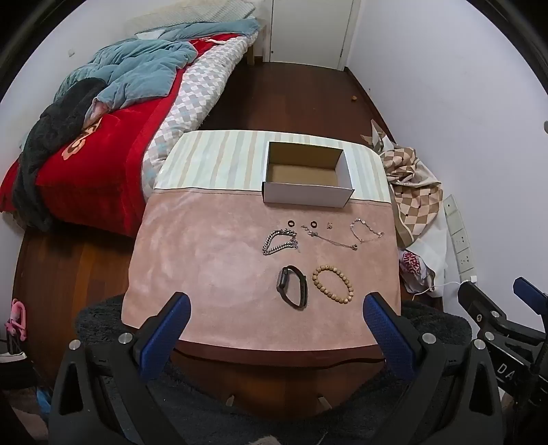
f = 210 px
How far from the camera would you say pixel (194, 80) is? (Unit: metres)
About 0.649 m from the camera.

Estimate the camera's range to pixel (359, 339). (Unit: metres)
Looks like 0.334 m.

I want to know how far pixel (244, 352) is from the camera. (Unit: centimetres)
31.9 cm or so.

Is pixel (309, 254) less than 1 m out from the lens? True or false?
True

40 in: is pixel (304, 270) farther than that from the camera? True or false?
False

